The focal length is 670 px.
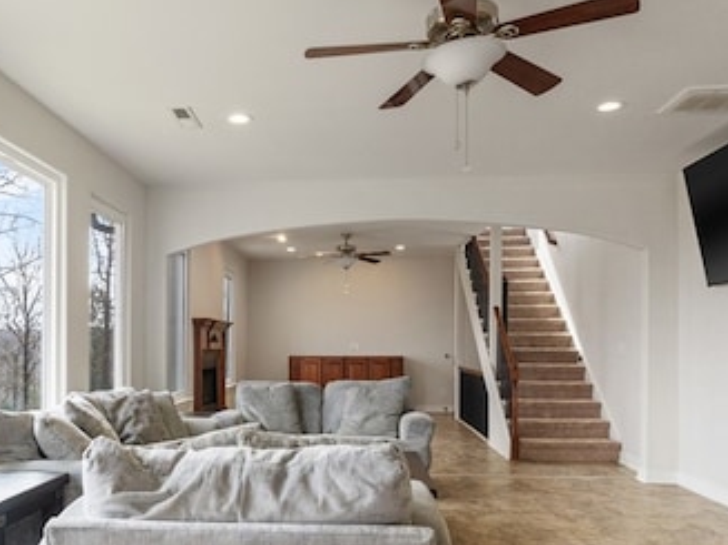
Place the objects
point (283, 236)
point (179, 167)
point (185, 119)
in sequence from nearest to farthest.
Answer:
point (185, 119)
point (179, 167)
point (283, 236)

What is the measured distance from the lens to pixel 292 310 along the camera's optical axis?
1181cm

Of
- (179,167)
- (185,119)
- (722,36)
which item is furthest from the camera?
(179,167)

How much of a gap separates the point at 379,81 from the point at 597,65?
3.84 ft

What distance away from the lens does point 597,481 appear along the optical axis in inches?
240

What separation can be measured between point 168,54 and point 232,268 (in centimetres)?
705

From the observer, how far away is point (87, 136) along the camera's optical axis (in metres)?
4.77

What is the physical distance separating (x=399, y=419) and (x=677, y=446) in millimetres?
2566

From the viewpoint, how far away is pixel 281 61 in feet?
11.8

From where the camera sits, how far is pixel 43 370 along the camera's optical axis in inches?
168

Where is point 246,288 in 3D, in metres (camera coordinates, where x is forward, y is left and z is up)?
(11.55, 2.10, -0.28)

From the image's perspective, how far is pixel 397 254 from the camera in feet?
37.5

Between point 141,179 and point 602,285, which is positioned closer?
point 141,179

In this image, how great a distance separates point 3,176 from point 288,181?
2.78 m

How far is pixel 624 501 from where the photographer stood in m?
5.38

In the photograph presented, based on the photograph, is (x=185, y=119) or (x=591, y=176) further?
(x=591, y=176)

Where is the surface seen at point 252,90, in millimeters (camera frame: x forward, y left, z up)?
(3970, 675, 1077)

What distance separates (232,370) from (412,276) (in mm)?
3561

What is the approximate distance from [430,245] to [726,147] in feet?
18.9

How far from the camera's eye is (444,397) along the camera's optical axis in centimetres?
1167

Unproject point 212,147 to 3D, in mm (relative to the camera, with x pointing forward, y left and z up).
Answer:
(5110, 1185, 958)

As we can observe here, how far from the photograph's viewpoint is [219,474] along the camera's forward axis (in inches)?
80.0

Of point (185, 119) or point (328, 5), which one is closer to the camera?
point (328, 5)
